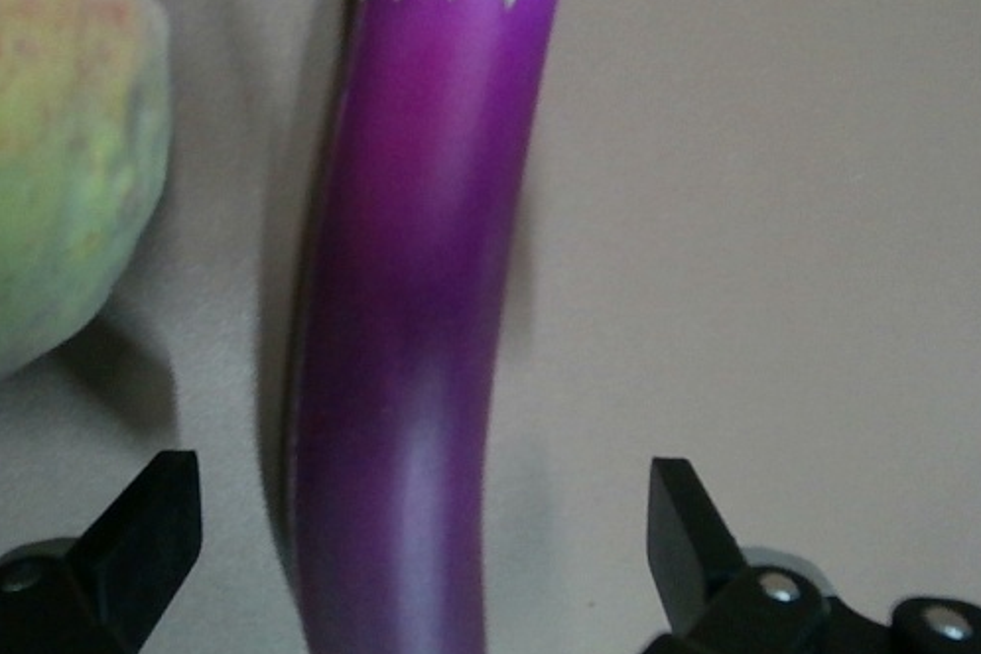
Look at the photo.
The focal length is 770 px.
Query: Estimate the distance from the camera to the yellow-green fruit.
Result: 7.2 cm
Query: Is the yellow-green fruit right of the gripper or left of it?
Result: left
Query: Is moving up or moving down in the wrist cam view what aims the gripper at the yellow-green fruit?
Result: up
